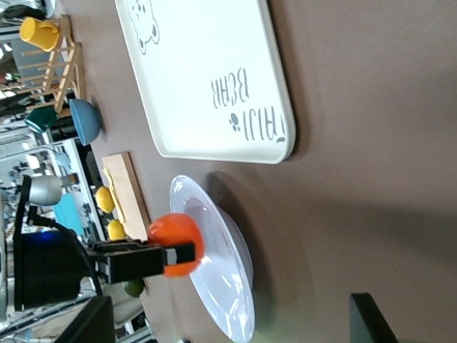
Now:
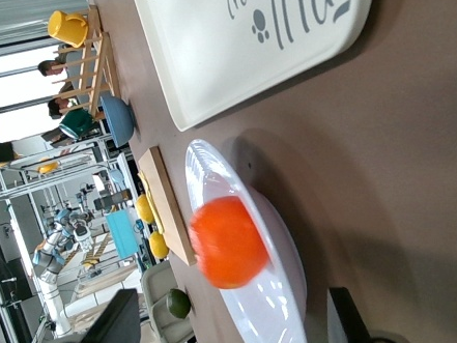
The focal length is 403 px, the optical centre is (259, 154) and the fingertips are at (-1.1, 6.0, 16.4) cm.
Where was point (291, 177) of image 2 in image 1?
[247, 207]
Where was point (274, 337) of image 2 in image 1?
[228, 304]
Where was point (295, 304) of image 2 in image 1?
[248, 283]
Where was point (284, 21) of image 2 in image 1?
[250, 128]
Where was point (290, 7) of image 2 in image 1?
[254, 124]
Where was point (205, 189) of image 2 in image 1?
[185, 206]
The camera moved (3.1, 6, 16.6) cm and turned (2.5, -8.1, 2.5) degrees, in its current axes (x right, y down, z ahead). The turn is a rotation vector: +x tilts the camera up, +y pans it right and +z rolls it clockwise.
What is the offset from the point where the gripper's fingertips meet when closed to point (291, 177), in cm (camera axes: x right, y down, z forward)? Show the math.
Match in image 1: (247, 207)
Lens distortion: small
Without the rotation = (247, 207) rotated by (-2.5, 8.1, -2.5) degrees = (307, 225)
Disparity in y = 225 - 177 = 48 px
Pixels from centre = 225 - 154 = 71 px
Depth = (focal length · move down - pixels from centre · move ahead) / disparity = (403 · 6 - 71 · 16.6) / 48 = (2418 - 1178.6) / 48 = 1239.4 / 48 = 25.8 cm
Right of the camera = (x - centre x) · depth / focal length = (291 - 259) · 25.8 / 403 = 2.0 cm
Down from the camera = (y - centre y) · depth / focal length = (177 - 154) · 25.8 / 403 = 1.5 cm
Offset = (right, down, depth) - fingertips = (2.0, 1.5, 25.8) - (-1.1, 6.0, 16.4) = (3.1, -4.5, 9.4) cm
Between the fingers? no
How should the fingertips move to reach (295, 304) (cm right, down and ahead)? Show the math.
Match in image 1: (248, 283)
Lens distortion: small, but the parallax is too slight for a reliable depth
Depth by eye ≈ 23.9 cm
Right of the camera = (x - centre x) · depth / focal length = (295 - 259) · 23.9 / 403 = 2.1 cm
Down from the camera = (y - centre y) · depth / focal length = (304 - 154) · 23.9 / 403 = 8.9 cm
Offset = (right, down, depth) - fingertips = (2.1, 8.9, 23.9) - (-1.1, 6.0, 16.4) = (3.2, 2.9, 7.5) cm
Between the fingers? no
